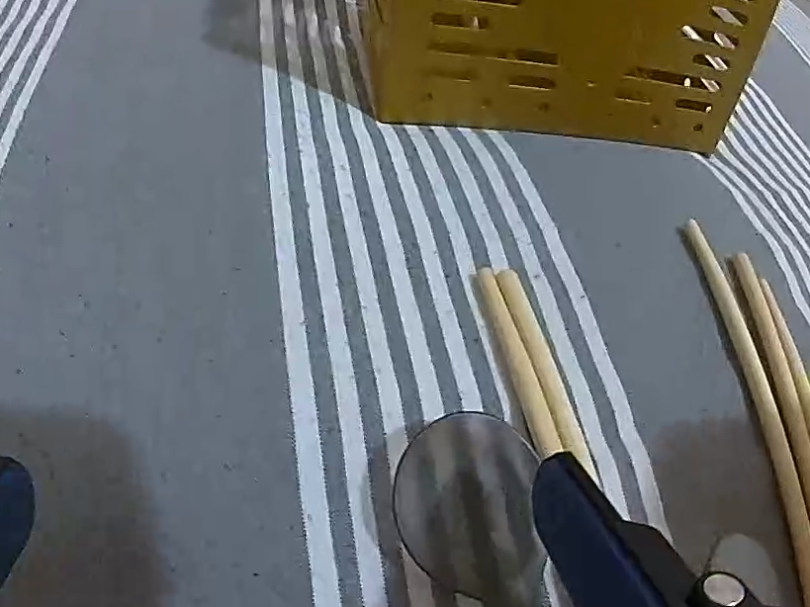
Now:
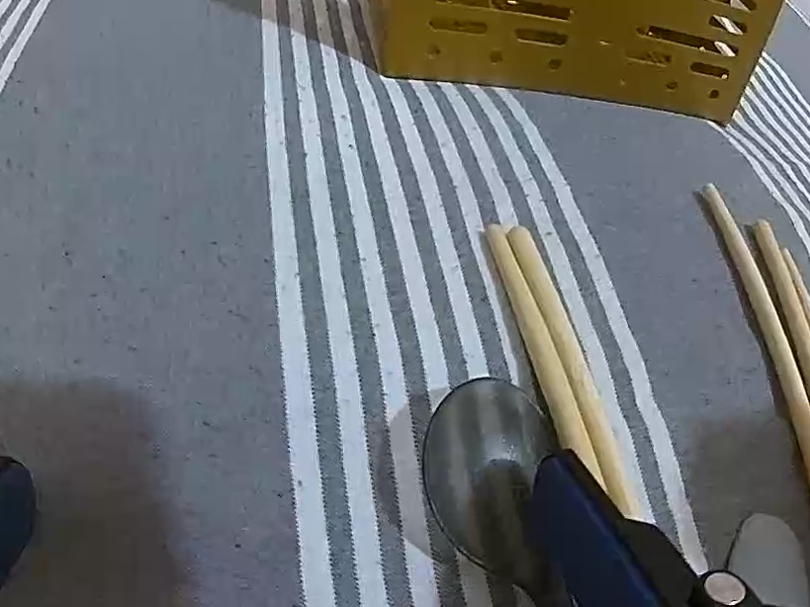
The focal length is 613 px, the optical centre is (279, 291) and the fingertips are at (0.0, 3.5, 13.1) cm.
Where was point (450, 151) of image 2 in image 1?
[444, 198]
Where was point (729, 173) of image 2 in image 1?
[711, 205]
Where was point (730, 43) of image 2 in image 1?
[714, 79]
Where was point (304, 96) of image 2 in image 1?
[304, 146]
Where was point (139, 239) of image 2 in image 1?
[151, 288]
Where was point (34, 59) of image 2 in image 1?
[42, 107]
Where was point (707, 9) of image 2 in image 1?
[692, 47]
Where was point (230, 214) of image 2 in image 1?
[234, 261]
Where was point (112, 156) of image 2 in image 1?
[119, 206]
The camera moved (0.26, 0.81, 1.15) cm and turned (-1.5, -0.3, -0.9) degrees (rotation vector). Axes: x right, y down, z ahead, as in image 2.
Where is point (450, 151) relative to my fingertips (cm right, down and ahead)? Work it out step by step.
Same point in image 1: (444, 198)
Lens distortion: too large to triangulate
Depth by eye ~ 16.9 cm
Right of the camera ~ 5.0 cm
Down from the camera ~ -4.0 cm
From the fingertips = (right, down, depth) - fingertips = (5.0, -4.0, 16.9) - (0.0, 3.5, 13.1) = (5.0, -7.5, 3.8) cm
Between the fingers? no
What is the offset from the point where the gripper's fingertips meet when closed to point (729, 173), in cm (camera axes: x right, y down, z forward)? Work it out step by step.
Same point in image 1: (711, 205)
Lens distortion: too large to triangulate
Depth by eye ~ 16.8 cm
Right of the camera ~ 15.7 cm
Down from the camera ~ -4.1 cm
From the fingertips = (right, down, depth) - fingertips = (15.7, -4.1, 16.8) - (0.0, 3.5, 13.1) = (15.7, -7.6, 3.7) cm
Between the fingers? no
